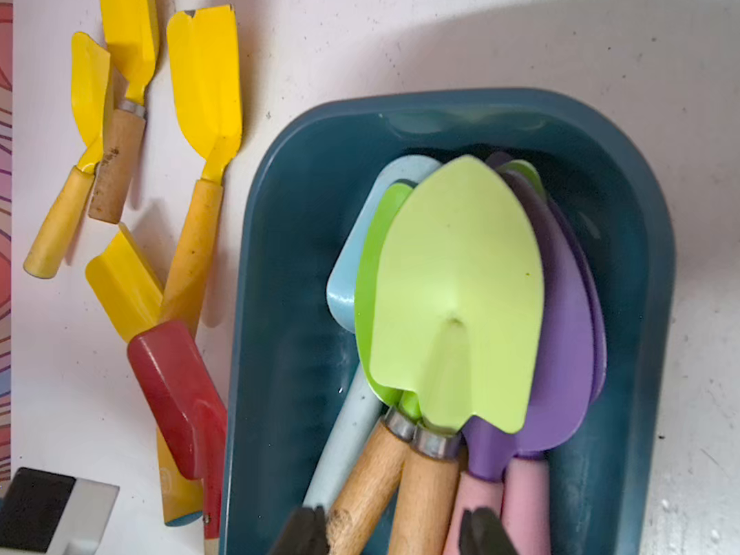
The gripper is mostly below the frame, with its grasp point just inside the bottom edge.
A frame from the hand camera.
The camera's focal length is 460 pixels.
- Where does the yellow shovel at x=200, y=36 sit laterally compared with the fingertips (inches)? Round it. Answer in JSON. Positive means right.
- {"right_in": -5}
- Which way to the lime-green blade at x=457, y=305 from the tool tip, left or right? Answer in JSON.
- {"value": "right"}
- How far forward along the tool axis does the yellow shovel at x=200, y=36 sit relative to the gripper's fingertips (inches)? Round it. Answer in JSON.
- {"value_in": 10}
